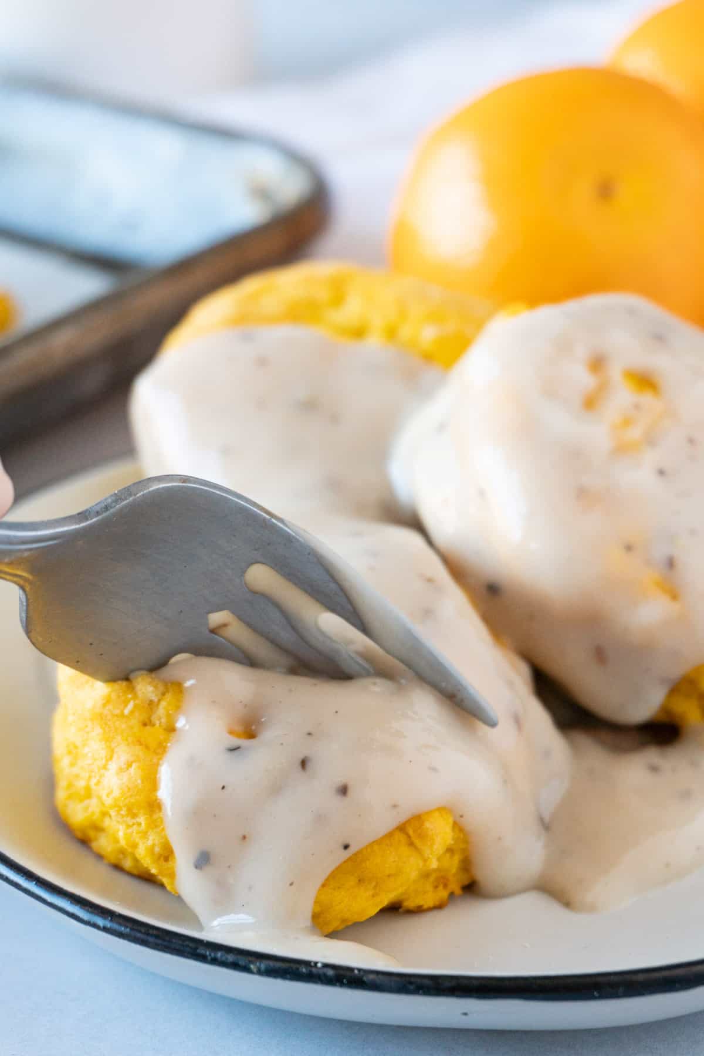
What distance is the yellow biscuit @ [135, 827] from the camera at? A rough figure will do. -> Around 26 centimeters.
